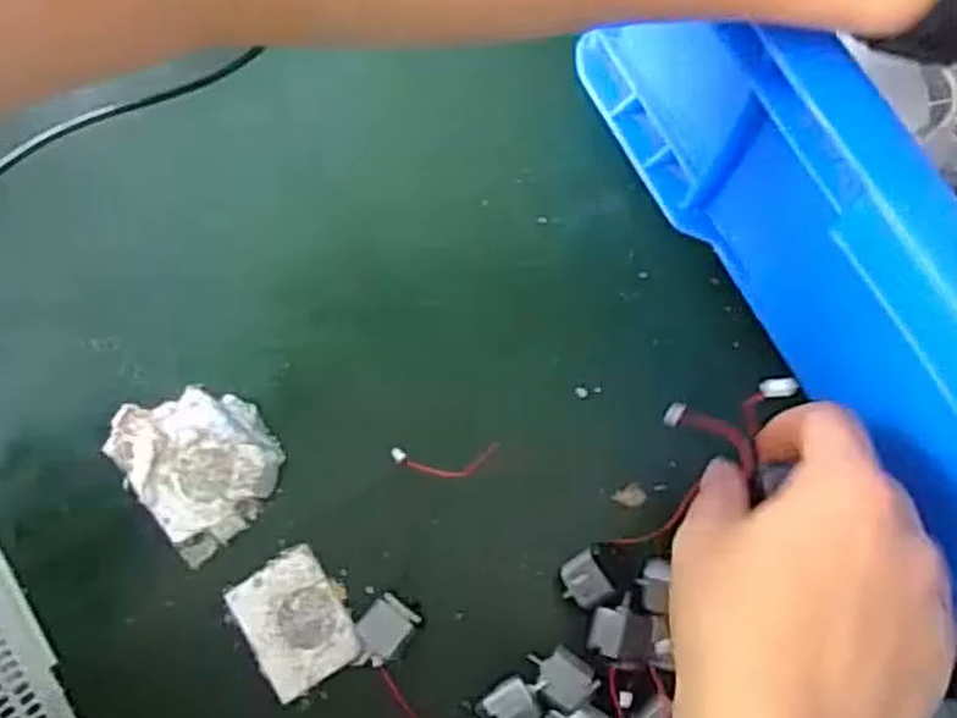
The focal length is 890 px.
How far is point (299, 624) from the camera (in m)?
0.331
